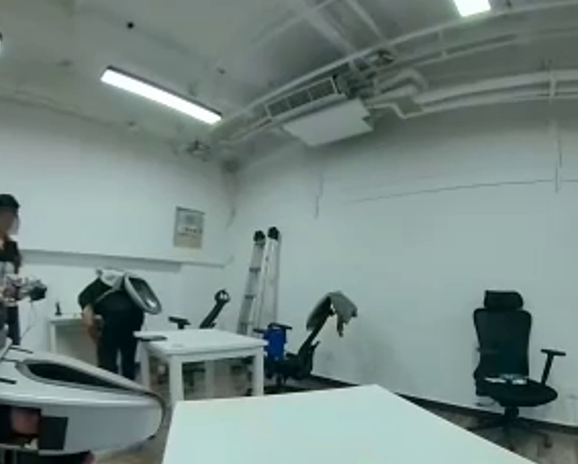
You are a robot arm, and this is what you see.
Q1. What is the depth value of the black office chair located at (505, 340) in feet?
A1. 6.1 feet

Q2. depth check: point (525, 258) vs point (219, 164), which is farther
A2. point (219, 164)

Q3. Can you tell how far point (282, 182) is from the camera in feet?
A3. 14.0 feet

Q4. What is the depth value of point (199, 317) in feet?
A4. 14.2 feet

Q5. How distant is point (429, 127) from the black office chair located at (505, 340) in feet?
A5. 7.3 feet

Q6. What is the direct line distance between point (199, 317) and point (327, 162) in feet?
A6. 8.9 feet

